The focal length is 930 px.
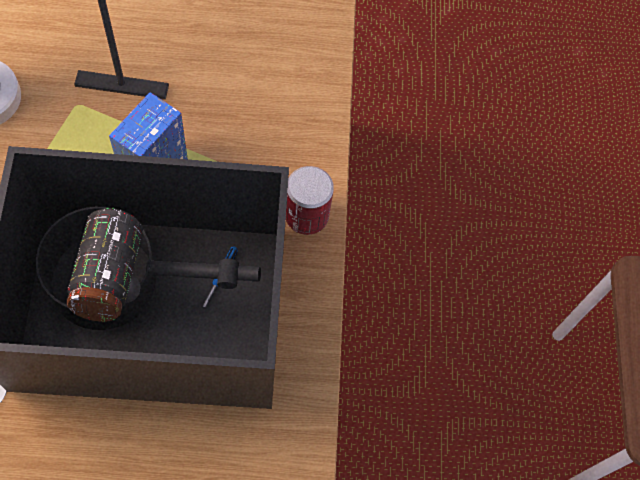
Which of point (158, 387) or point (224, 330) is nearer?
point (158, 387)

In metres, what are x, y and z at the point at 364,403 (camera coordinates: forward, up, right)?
(2.253, -0.398, 0.108)

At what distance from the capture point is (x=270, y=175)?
1.335m

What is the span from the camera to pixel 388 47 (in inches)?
105.54

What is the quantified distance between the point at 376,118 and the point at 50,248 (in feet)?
4.381

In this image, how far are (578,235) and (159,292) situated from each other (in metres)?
1.382

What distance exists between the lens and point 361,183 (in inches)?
98.26

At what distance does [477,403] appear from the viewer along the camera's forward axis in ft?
7.448

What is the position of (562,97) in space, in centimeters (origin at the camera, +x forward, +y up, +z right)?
(264.8, 40.8, 69.4)

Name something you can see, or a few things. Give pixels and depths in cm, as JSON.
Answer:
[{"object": "jar", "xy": [104, 265], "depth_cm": 125.6}, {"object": "cylinder", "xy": [228, 273], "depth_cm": 135.1}]

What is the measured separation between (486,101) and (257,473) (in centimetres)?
156.4

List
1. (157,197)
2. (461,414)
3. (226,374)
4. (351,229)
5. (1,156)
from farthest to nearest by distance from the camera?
(351,229)
(461,414)
(1,156)
(157,197)
(226,374)

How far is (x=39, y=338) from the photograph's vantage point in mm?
1428

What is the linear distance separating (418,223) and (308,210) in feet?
3.460

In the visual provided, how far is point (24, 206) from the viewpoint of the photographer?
1381mm

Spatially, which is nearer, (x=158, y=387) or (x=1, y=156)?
(x=158, y=387)

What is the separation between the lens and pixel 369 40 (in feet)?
8.814

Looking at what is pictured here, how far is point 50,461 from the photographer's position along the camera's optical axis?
135.8 cm
